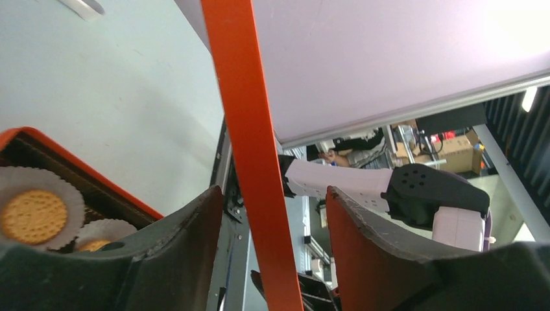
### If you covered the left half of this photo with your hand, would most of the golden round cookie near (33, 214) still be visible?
No

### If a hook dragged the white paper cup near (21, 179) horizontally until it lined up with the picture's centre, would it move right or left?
Right

